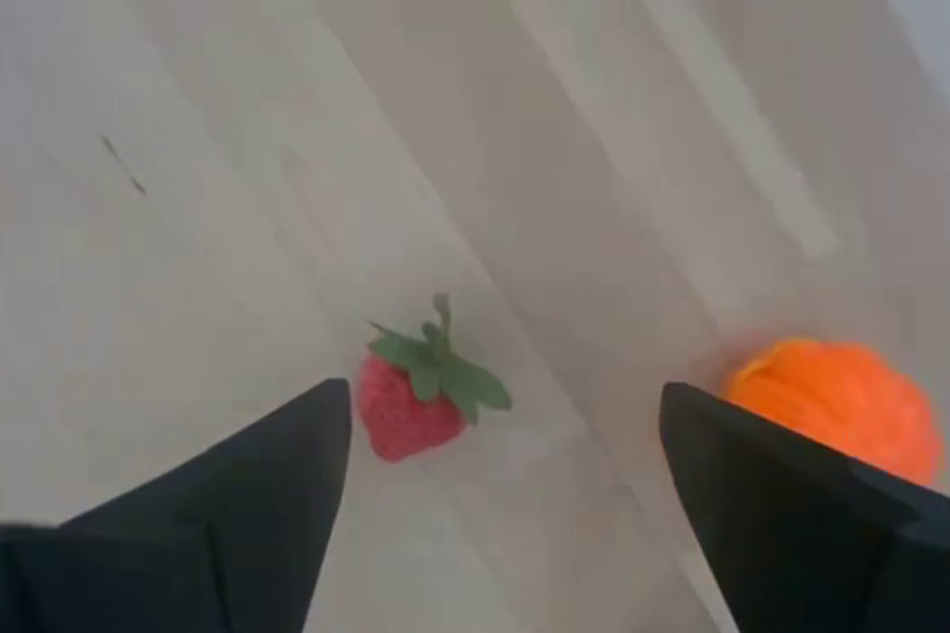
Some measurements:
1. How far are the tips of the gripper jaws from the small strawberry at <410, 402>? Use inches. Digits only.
2.0
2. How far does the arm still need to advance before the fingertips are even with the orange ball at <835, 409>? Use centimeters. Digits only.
2.8
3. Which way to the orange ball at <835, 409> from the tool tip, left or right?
right
